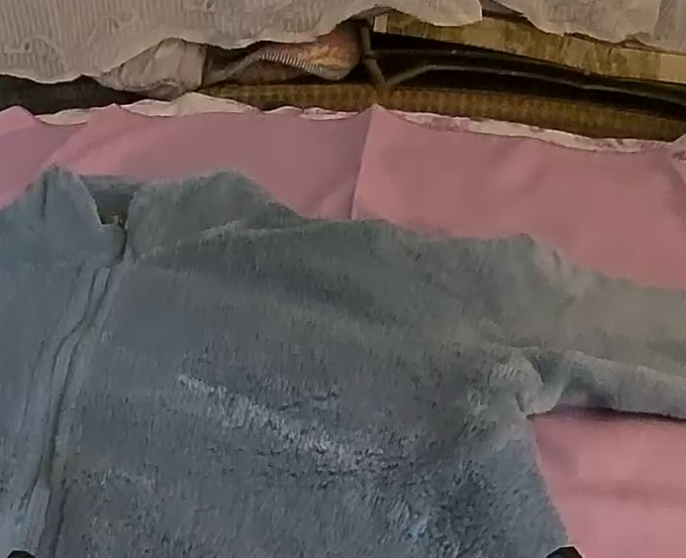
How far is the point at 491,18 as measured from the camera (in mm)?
610

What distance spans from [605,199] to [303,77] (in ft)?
1.213

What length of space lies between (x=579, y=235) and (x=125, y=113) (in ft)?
1.262

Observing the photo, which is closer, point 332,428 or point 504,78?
point 332,428

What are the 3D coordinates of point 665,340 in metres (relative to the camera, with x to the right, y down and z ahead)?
(0.170, 0.026, 0.289)

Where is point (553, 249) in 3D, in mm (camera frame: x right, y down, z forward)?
(122, -20, 343)

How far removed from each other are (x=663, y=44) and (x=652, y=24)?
1.21 inches

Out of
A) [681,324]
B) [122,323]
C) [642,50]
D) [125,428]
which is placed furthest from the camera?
[642,50]

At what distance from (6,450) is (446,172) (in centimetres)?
33.7

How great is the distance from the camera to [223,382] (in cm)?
23.4

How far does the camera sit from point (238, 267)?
31.5 cm

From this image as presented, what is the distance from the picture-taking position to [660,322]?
30.5 centimetres

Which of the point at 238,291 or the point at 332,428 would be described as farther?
the point at 238,291

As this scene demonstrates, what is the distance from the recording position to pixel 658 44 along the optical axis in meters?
0.643

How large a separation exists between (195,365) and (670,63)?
682mm

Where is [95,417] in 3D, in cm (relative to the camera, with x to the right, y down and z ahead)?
(-9.2, 5.0, 21.0)

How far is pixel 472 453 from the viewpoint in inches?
7.64

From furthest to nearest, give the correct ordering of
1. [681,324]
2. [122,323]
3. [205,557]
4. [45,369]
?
[681,324] → [122,323] → [45,369] → [205,557]

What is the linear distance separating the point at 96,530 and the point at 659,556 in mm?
187

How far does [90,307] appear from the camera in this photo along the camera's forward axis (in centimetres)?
28.0

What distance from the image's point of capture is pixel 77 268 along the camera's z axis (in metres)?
0.313

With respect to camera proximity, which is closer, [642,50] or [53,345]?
[53,345]

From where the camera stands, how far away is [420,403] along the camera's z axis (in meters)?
0.221
